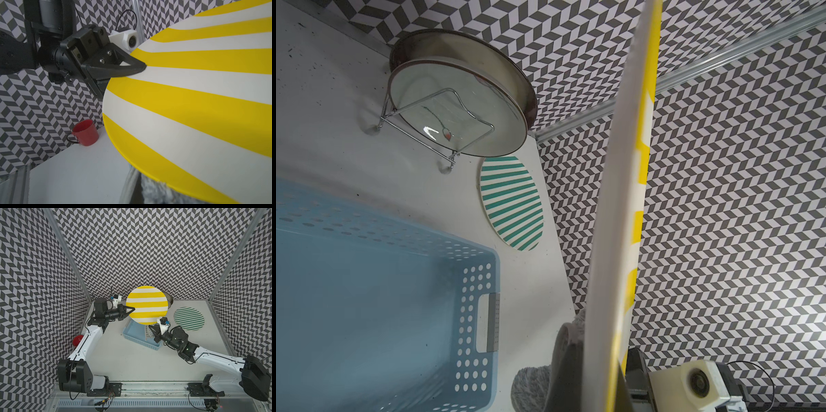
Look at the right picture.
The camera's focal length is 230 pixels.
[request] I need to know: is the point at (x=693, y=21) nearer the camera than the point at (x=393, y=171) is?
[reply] nope
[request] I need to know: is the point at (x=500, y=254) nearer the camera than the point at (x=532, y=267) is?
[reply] yep
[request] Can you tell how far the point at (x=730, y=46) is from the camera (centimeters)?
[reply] 62
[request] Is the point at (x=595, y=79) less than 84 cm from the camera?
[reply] yep
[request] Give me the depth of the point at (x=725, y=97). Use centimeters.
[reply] 64
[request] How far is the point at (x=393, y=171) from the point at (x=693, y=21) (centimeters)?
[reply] 69
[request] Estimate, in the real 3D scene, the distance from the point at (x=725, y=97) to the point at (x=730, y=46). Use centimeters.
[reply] 12
